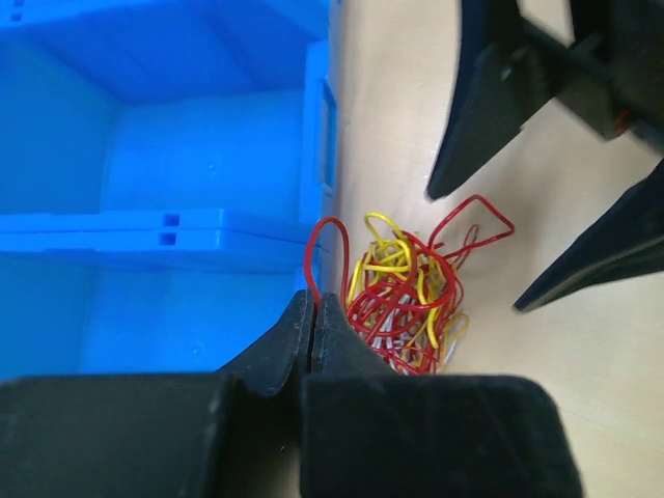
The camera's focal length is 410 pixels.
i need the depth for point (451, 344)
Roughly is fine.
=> Estimated at 28 cm.
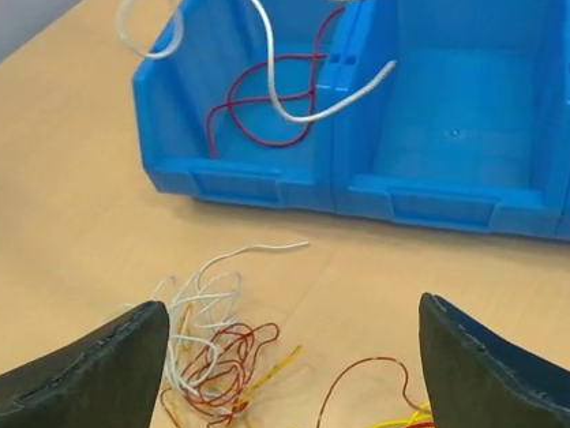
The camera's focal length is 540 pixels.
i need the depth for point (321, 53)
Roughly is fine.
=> Estimated at 54 cm.
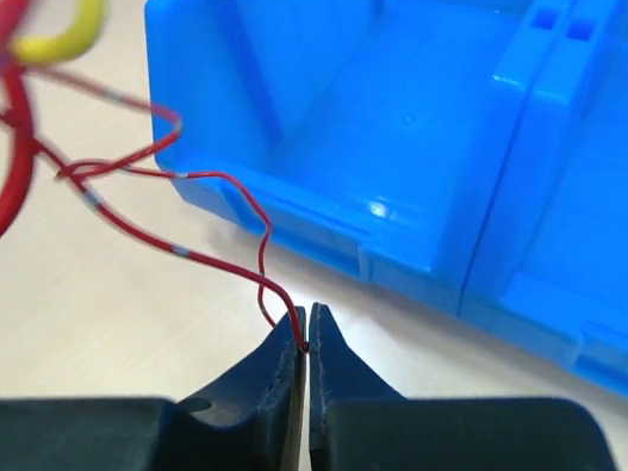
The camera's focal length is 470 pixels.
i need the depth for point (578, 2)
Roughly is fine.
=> Estimated at 15 cm.
